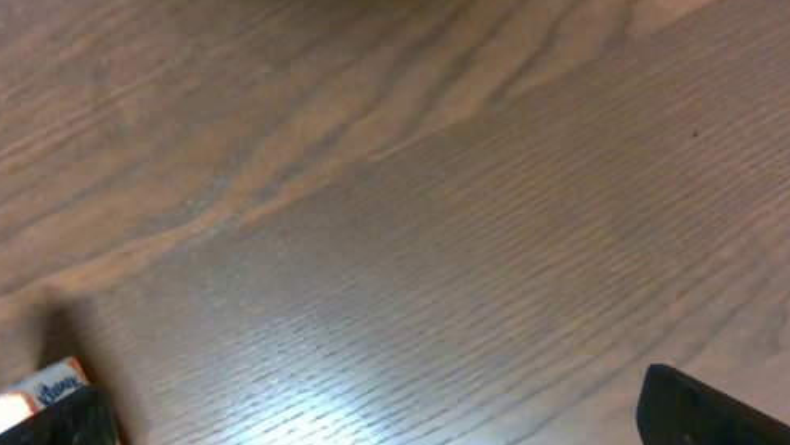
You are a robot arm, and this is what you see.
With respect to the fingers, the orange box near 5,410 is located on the left.
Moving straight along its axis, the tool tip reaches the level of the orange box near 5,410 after 4.0 inches.
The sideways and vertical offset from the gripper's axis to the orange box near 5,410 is 6.2 inches to the left and 3.8 inches down.
